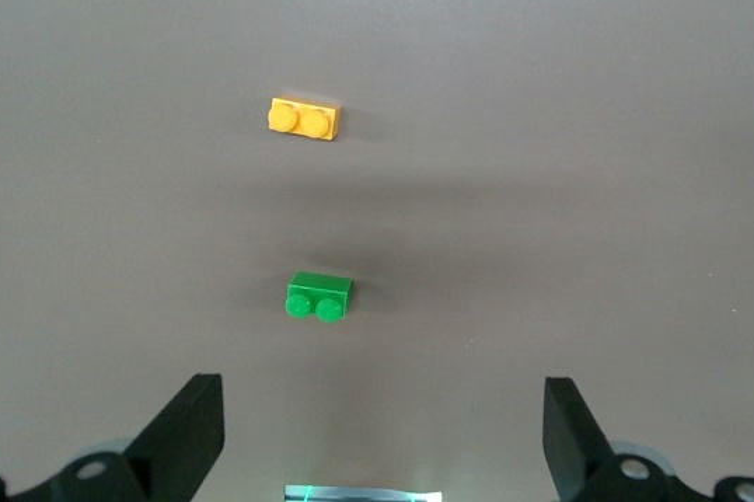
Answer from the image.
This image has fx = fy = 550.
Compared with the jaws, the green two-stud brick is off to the left.
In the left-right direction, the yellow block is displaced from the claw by 111 millimeters to the left.
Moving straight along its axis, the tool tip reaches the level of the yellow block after 373 millimeters.
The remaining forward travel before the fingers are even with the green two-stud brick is 402 millimeters.
